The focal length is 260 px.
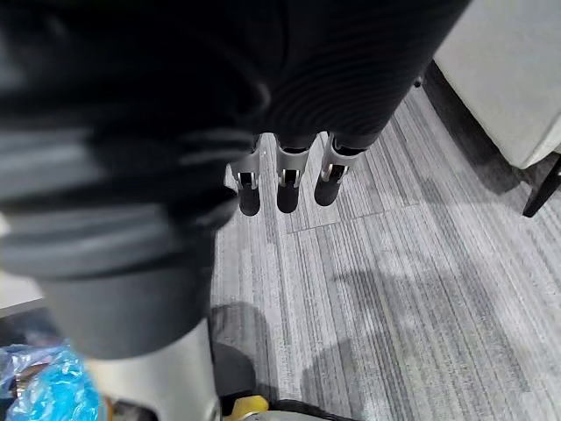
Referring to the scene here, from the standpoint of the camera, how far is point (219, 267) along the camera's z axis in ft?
2.179

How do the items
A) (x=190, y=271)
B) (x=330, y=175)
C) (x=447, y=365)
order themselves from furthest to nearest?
(x=447, y=365), (x=330, y=175), (x=190, y=271)

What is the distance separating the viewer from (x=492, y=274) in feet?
1.563

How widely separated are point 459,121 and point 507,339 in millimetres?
467

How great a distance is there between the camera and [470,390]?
0.422 metres

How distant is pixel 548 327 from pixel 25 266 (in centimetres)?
63.8

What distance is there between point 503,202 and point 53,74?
68.4 cm

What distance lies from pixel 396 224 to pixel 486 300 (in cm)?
20.0

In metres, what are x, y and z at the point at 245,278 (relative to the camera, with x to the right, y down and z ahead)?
(-0.063, 0.135, 0.628)

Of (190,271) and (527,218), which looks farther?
(527,218)

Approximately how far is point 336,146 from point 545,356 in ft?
1.810

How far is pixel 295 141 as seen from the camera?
110 mm

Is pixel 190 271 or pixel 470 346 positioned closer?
pixel 190 271

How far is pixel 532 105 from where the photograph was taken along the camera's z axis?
0.355 meters

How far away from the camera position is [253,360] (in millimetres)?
543

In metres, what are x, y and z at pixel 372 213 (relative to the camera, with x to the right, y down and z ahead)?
(0.223, -0.017, 0.595)

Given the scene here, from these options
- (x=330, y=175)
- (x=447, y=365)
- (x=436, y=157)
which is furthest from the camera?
(x=436, y=157)

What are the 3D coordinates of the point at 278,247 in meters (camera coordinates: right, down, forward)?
(0.014, 0.063, 0.634)

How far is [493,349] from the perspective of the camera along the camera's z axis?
43.4 centimetres

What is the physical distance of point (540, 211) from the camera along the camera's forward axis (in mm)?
492

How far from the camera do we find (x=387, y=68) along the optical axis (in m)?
0.055

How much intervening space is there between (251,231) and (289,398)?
0.366 meters

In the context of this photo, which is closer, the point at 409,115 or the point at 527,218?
the point at 527,218
